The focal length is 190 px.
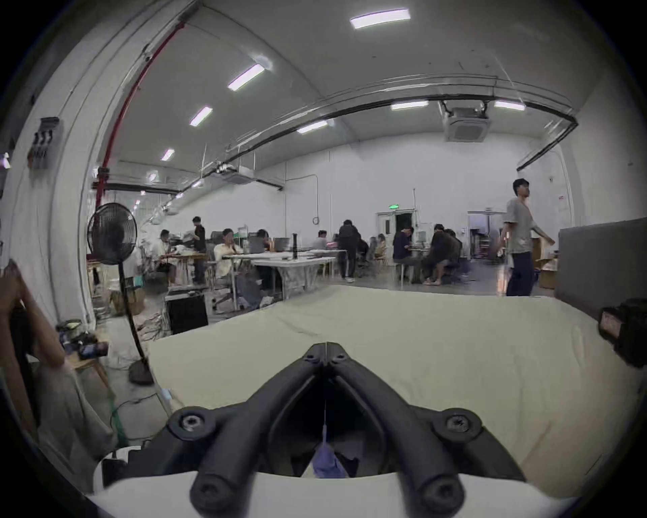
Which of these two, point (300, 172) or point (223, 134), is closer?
point (223, 134)

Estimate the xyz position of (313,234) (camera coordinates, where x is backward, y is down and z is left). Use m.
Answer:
(-8.390, -1.128, 0.457)

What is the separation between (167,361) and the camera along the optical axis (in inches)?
16.92

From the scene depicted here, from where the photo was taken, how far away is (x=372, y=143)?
22.437 feet

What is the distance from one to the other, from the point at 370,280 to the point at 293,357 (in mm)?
4226

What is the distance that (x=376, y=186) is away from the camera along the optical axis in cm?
697.2

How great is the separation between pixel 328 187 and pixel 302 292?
24.066 feet

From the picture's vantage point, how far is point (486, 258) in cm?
535.2

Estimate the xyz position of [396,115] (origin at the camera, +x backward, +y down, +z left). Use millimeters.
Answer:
(-5049, -4923, -2461)

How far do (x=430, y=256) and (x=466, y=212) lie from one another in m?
3.623

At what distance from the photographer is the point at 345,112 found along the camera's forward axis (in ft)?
10.689

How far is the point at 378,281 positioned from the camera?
14.422ft

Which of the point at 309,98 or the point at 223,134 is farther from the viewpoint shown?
the point at 223,134

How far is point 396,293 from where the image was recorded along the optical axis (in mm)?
1312

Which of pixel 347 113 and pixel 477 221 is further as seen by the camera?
pixel 477 221

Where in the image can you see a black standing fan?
[113,242]

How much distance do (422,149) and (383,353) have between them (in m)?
7.887

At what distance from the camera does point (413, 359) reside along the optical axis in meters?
0.504
